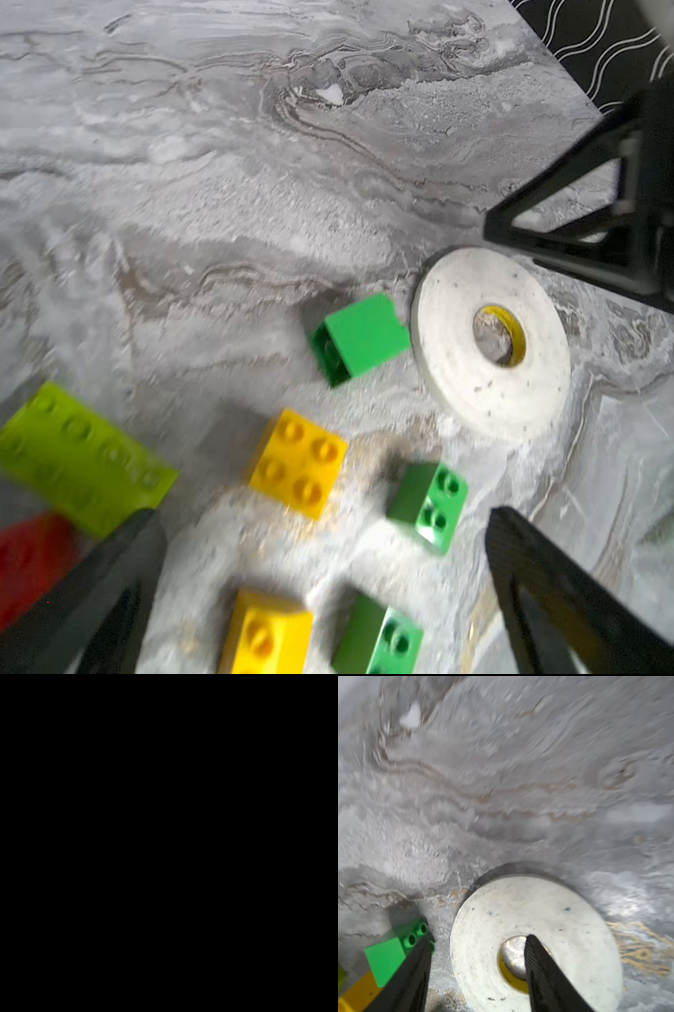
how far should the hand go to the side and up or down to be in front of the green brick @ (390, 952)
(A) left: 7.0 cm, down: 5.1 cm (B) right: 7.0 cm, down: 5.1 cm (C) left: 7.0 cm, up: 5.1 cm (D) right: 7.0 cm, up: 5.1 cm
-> (A) left: 7.0 cm, down: 5.1 cm
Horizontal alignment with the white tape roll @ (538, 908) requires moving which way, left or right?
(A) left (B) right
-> (B) right
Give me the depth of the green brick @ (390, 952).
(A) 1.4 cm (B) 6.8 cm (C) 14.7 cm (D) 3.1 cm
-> (C) 14.7 cm
